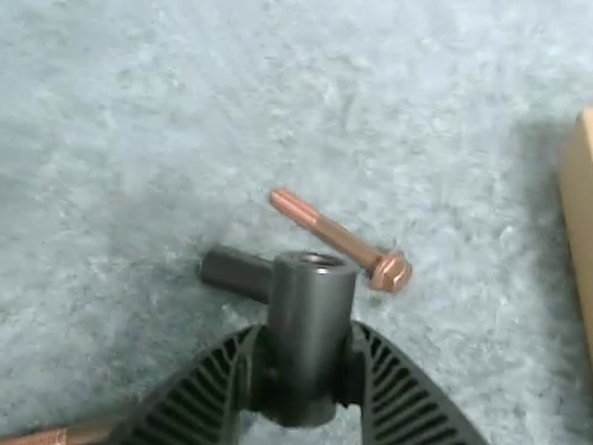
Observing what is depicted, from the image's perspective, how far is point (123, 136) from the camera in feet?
0.920

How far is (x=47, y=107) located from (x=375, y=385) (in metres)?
0.264

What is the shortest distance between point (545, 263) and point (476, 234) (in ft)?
0.101

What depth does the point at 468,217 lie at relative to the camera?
0.239 metres

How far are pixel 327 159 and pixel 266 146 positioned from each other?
32 mm

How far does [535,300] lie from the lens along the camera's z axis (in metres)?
0.215

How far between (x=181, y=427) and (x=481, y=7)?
0.309 meters

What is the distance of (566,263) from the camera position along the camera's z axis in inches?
8.76

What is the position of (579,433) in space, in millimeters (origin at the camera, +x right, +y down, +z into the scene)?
(102, 76, 186)

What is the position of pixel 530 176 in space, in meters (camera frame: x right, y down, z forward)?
(0.111, -0.022, 0.248)

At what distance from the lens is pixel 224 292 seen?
22.8 cm

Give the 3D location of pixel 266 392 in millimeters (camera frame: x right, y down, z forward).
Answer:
(-6, 35, 110)

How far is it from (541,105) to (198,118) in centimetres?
17.8

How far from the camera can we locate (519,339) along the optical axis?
0.206 meters

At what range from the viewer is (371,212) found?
24.4 cm

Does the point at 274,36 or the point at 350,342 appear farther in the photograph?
the point at 274,36

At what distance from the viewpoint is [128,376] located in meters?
0.212

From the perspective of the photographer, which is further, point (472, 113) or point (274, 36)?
point (274, 36)

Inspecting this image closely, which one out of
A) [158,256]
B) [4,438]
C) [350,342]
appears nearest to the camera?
[350,342]

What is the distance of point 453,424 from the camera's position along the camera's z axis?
0.268ft

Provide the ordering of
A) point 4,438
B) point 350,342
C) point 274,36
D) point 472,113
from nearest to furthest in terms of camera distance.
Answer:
point 350,342 → point 4,438 → point 472,113 → point 274,36

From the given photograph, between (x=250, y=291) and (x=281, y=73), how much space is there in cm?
13.7
